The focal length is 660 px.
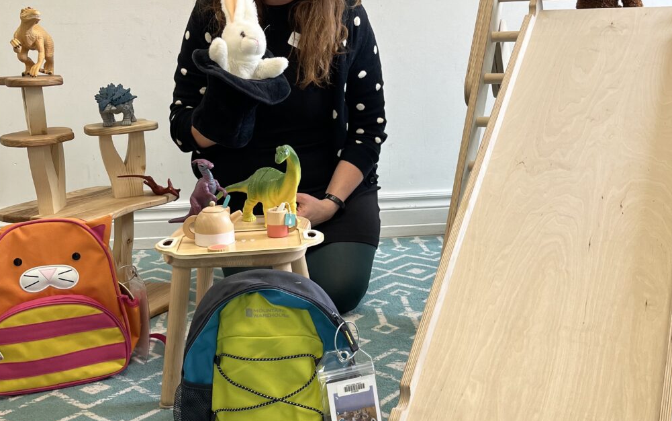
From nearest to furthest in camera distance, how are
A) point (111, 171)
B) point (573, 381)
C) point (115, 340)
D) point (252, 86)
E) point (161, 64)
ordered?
point (573, 381) < point (252, 86) < point (115, 340) < point (111, 171) < point (161, 64)

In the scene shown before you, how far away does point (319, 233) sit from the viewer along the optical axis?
119 centimetres

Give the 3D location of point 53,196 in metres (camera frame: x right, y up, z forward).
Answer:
(-0.66, 0.03, 1.55)

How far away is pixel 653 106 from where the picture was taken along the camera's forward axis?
3.84 feet

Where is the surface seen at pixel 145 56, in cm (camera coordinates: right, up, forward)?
(-61, 49, 211)

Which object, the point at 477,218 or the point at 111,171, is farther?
the point at 111,171

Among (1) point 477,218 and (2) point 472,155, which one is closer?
(1) point 477,218

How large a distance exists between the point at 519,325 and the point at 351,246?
67 cm

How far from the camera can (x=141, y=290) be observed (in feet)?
4.59

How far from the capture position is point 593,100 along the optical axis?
1220 mm

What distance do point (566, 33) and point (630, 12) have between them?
133 mm

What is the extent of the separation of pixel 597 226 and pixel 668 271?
0.42ft

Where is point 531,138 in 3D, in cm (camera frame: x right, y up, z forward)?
(36, 13, 120)

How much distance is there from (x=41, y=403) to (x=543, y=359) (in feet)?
2.96

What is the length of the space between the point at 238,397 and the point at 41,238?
1.76 feet

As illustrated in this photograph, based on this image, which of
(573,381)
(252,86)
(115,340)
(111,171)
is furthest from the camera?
(111,171)

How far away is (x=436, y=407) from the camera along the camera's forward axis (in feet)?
3.05

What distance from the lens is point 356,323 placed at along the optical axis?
156 cm

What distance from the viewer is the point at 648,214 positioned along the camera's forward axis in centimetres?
105

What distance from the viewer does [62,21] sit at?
2060mm

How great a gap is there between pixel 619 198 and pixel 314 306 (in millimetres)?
532

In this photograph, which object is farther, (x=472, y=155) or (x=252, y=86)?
(x=472, y=155)

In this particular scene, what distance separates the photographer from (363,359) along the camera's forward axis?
51.2 inches
